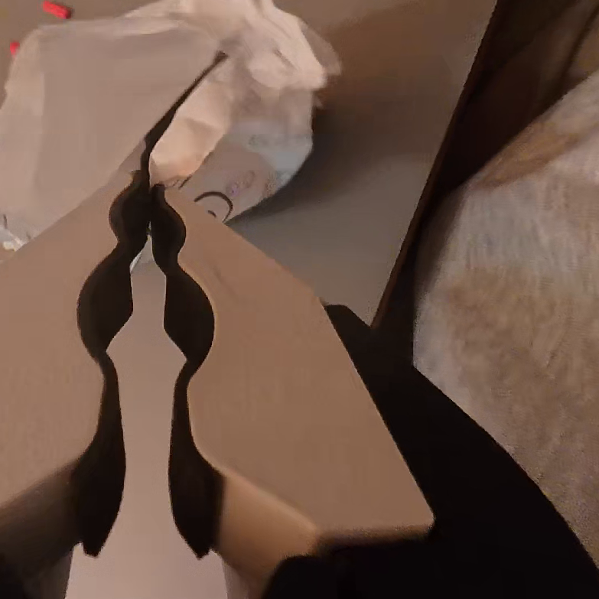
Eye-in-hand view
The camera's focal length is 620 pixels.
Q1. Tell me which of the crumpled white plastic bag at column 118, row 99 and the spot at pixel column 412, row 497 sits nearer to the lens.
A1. The spot at pixel column 412, row 497.

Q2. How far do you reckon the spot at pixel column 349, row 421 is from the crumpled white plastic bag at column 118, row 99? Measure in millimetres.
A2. 99 millimetres.

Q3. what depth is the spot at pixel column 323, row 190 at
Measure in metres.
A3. 0.23 metres.

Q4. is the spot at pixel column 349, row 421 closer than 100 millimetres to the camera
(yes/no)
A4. Yes.

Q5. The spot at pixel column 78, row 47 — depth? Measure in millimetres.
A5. 141 millimetres.

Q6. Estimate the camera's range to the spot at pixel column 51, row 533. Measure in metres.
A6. 0.07 metres.

